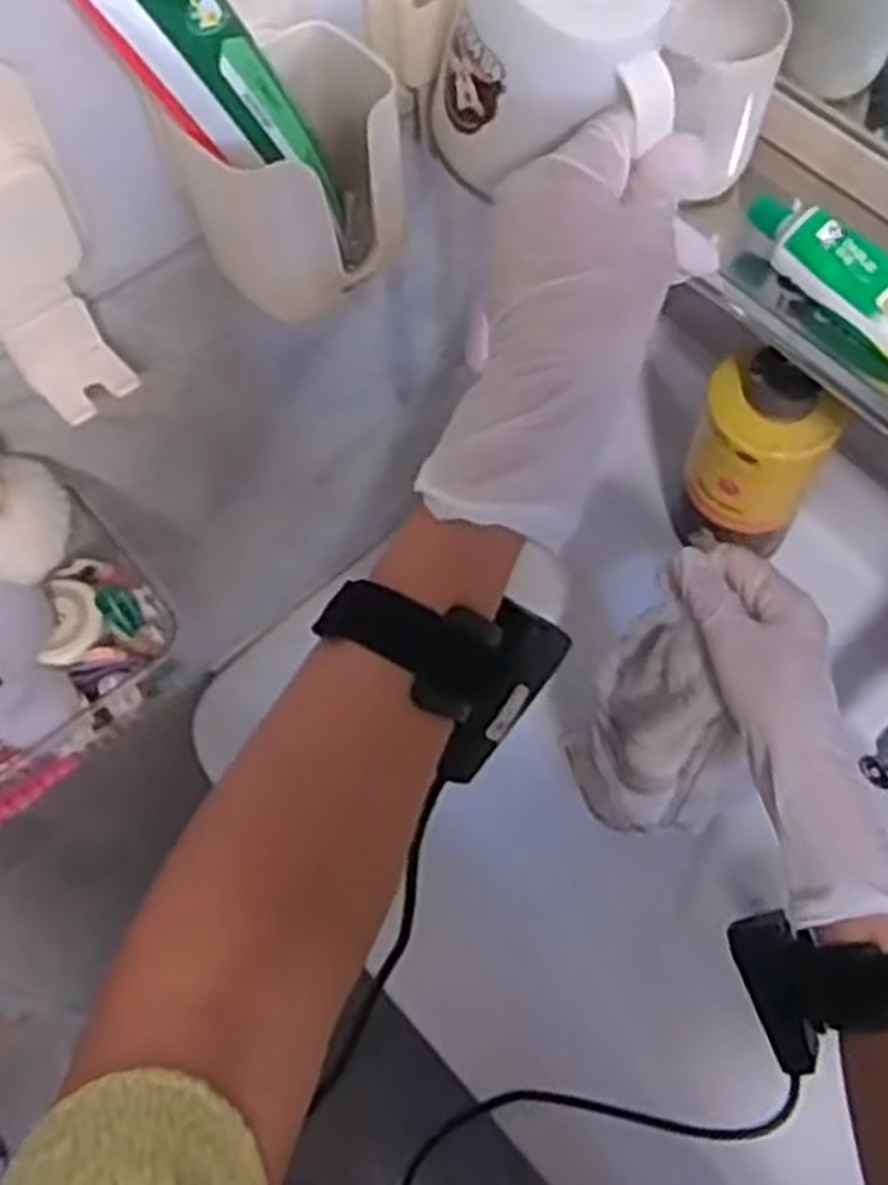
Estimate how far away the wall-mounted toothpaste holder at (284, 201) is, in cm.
42.2
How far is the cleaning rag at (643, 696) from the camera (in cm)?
61.9
